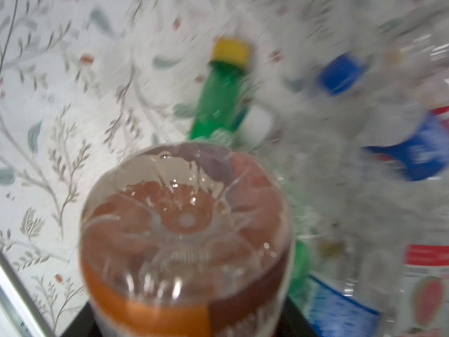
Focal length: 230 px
(1) Please state the horizontal and vertical adjustment that aligns the gripper's axis with the green bottle at <218, 109>. Give it in inches. Use a full sentence.
Solution: Depth aside, aligning with the green bottle at <218, 109> needs a move of 0.8 inches right and 1.4 inches up.
(2) How far apart are the fingertips and the white label at <429, 260>, in inches? Use a full sentence.
Solution: The gap between the jaw tips and the white label at <429, 260> is about 9.5 inches.
(3) How far away does the green bottle at <218, 109> sit from the point where this was shot, in inches? Use a full sentence.
Solution: Along the camera's viewing axis, the green bottle at <218, 109> is 6.5 inches out.
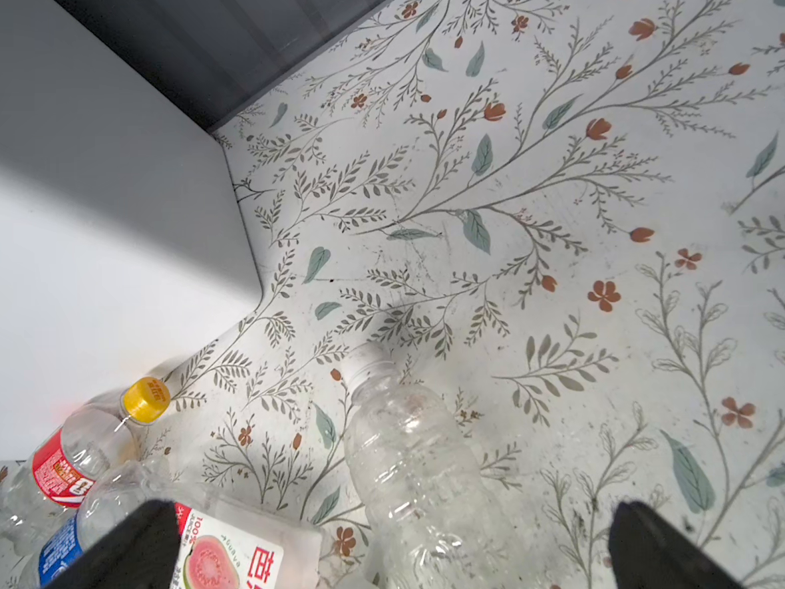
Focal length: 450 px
(4) How far apart are the fingertips and the red label at <65, 486>, in inches? Use a full sentence.
Solution: The gap between the jaw tips and the red label at <65, 486> is about 13.5 inches.
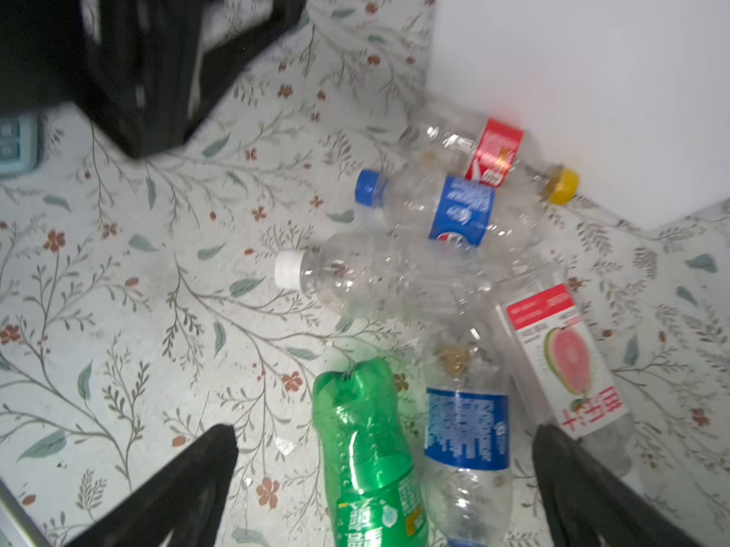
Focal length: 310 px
(5) How far apart are the fingertips and the green bottle at <373, 491>, in inches? Use a full sentence.
Solution: The gap between the jaw tips and the green bottle at <373, 491> is about 4.4 inches.
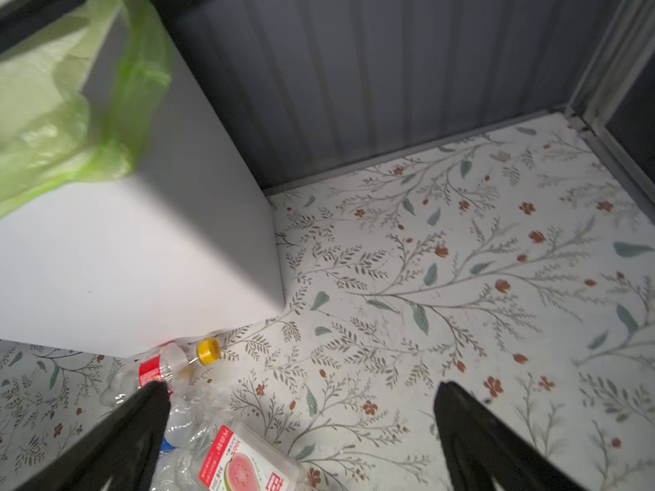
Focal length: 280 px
(6) How far apart are the fingertips and the red label at <224, 433>, in inches? Use a full sentence.
Solution: The gap between the jaw tips and the red label at <224, 433> is about 10.5 inches.
